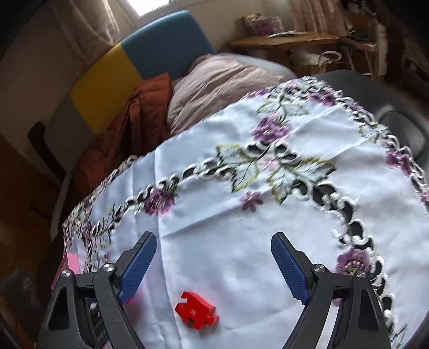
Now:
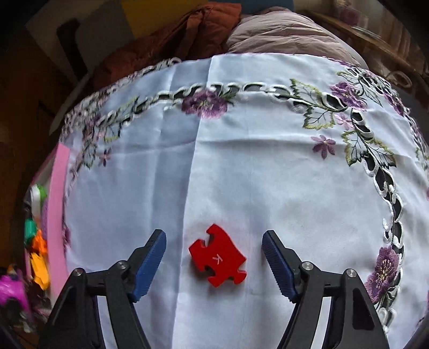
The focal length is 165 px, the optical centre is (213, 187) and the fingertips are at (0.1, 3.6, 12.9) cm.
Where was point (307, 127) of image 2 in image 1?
[235, 190]
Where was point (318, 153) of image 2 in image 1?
[248, 210]
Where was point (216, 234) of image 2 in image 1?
[188, 296]
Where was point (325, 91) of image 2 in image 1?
[247, 141]
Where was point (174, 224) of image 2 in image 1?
[164, 297]
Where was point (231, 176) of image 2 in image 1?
[189, 255]
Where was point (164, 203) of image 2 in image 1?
[154, 285]
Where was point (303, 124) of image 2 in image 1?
[232, 189]
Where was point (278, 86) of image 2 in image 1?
[207, 161]
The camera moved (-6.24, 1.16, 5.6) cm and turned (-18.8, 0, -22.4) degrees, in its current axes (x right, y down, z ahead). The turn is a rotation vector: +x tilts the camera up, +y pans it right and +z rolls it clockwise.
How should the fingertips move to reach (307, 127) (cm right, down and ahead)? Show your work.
Match in image 1: (235, 190)
Lens distortion: too large to triangulate
Depth ≈ 14.6 cm
Right of the camera ≈ 9.9 cm
Down from the camera ≈ -6.4 cm
Offset = (right, down, depth) - fingertips = (9.9, -6.4, 14.6) - (0.1, 3.6, 12.9) = (9.8, -10.0, 1.7) cm
If I closed now, would that point be between the fingertips? no
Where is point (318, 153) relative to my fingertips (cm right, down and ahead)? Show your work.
Match in image 1: (248, 210)
Lens distortion: too large to triangulate
Depth ≈ 13.5 cm
Right of the camera ≈ 10.2 cm
Down from the camera ≈ -3.3 cm
Offset = (right, down, depth) - fingertips = (10.2, -3.3, 13.5) - (0.1, 3.6, 12.9) = (10.1, -6.9, 0.6) cm
If I closed now, would that point be between the fingertips? no
